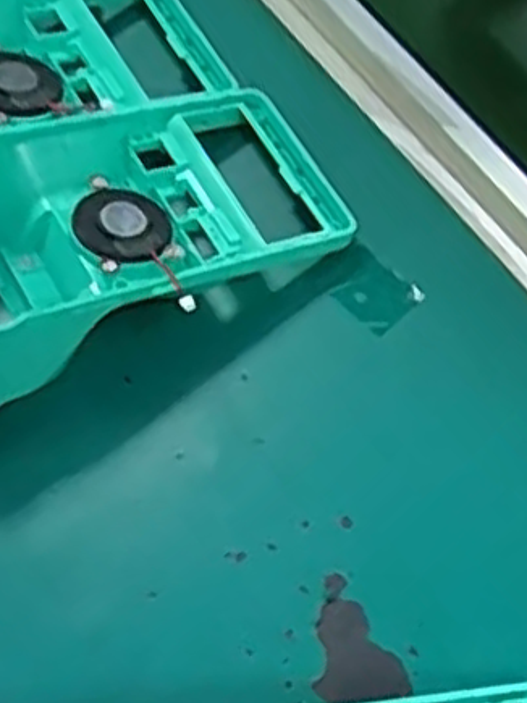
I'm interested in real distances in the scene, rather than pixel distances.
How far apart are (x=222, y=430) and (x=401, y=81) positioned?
0.590 feet

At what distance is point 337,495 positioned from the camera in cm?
34.0

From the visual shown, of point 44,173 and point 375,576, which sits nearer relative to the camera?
point 375,576

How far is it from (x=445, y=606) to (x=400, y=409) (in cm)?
7.4

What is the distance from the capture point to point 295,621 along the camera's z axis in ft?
1.044

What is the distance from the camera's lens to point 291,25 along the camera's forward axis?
17.79 inches

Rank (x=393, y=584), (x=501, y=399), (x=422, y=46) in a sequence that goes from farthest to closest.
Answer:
(x=422, y=46) > (x=501, y=399) > (x=393, y=584)

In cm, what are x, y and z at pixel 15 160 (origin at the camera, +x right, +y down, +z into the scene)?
(-8.7, -6.6, 37.5)

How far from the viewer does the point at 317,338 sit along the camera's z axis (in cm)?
37.3

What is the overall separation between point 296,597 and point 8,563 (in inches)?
3.96

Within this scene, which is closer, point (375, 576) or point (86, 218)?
point (375, 576)

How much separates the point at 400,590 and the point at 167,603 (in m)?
0.079

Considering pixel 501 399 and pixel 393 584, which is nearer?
pixel 393 584

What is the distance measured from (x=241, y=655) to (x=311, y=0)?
0.295m

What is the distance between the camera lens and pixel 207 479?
0.351 metres

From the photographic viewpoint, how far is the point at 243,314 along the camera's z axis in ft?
1.242

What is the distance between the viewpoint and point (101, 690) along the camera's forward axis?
315 mm

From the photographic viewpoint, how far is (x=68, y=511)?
0.350m

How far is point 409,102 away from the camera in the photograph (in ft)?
1.424

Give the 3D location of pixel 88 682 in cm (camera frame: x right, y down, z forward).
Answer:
(-5.8, 10.8, 31.7)

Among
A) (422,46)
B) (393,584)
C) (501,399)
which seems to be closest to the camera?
(393,584)

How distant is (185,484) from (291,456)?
3.9 centimetres

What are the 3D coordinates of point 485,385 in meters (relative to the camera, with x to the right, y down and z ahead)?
(0.081, 0.013, 0.358)
